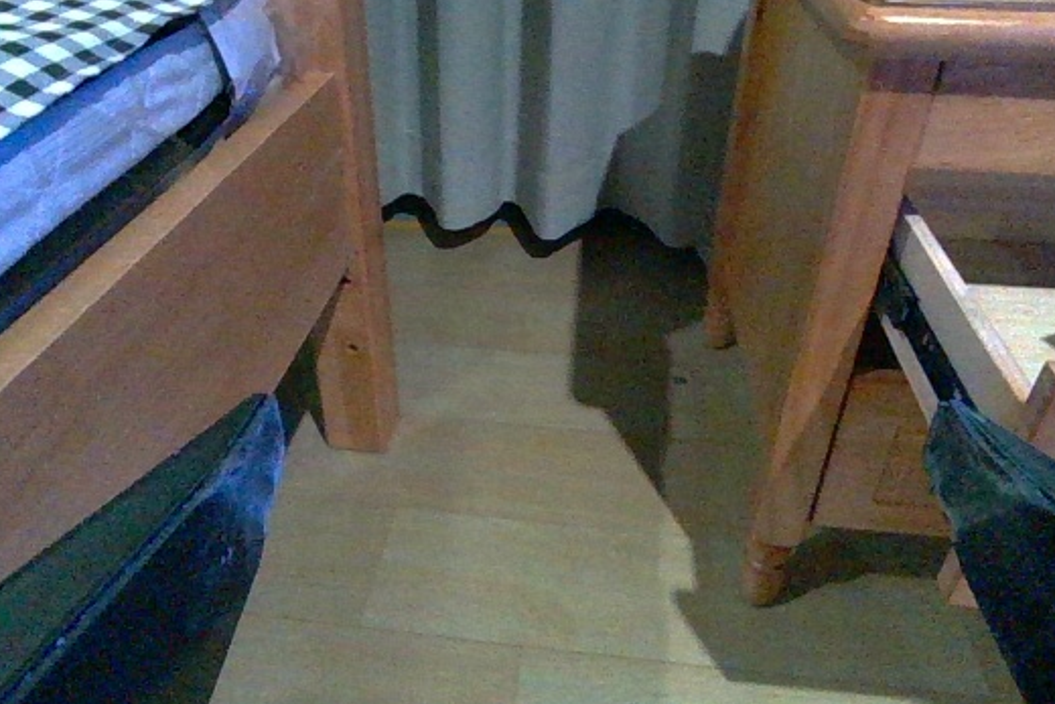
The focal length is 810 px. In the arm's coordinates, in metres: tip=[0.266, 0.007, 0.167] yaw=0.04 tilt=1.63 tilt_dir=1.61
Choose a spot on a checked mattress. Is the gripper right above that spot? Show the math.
Checked mattress: pixel (23, 5)
Going straight down, the gripper lands: below the image
Error right in the image: about -0.238 m
Error up in the image: about 0.299 m
Image right, in the arm's axes = (cos(yaw), sin(yaw)) = (cos(0.04), sin(0.04)) = (0.999, 0.040)
Image up, in the arm's axes = (-sin(yaw), cos(yaw)) = (-0.040, 0.999)
Move = error right * image right + error up * image up = -0.238 * (0.999, 0.040) + 0.299 * (-0.040, 0.999) = (-0.250, 0.289) m
Goal = tip + move = (0.266, 0.007) + (-0.250, 0.289) = (0.016, 0.296) m
Distance to move = sqrt((-0.250)^2 + 0.289^2) = 0.382 m
Lined up (within 0.02 m)? 0.382 >= 0.02, so no
